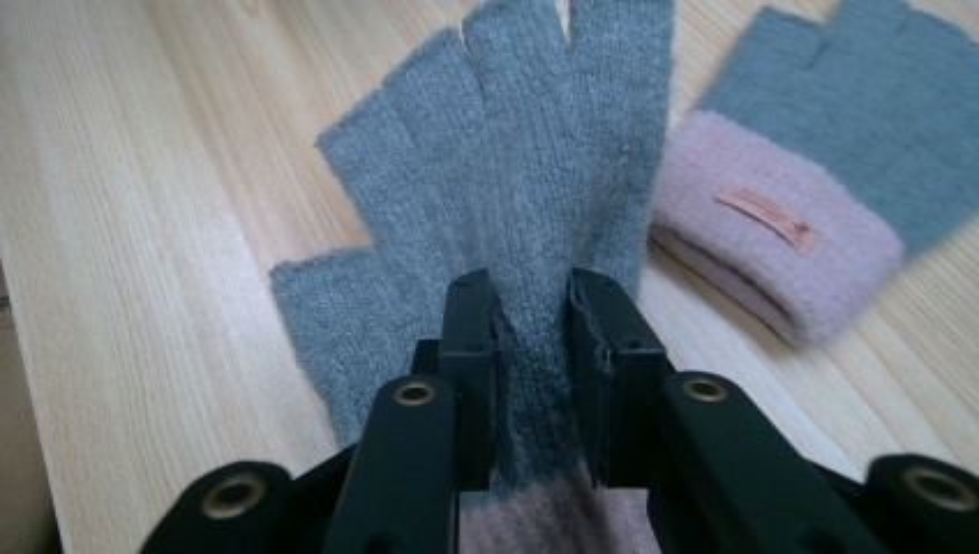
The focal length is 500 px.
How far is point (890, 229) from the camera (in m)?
0.163
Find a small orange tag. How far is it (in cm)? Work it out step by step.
Position in the image: (740, 197)
Endpoints: (728, 189), (812, 241)
Apparent span = sqrt((812 - 728)^2 + (241 - 189)^2) = 99 px
Actual span: about 3.0 cm
Distance = focal length * actual span / apparent span = 500 * 3.0 / 99 = 15.2 cm
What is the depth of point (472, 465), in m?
0.077
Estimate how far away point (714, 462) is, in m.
0.055
